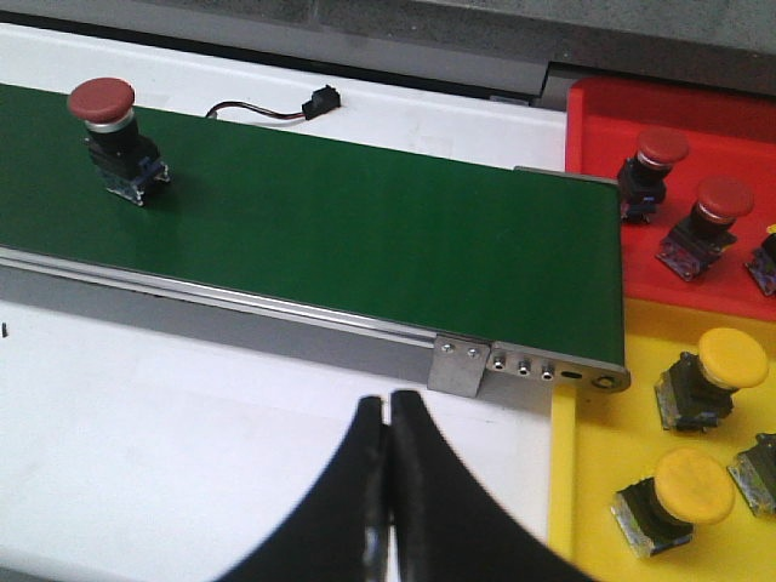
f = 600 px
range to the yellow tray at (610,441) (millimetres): 388
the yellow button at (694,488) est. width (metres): 0.04
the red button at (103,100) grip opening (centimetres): 4
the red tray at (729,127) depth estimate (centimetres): 56
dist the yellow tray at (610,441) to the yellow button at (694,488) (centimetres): 9
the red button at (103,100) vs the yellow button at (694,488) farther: red button
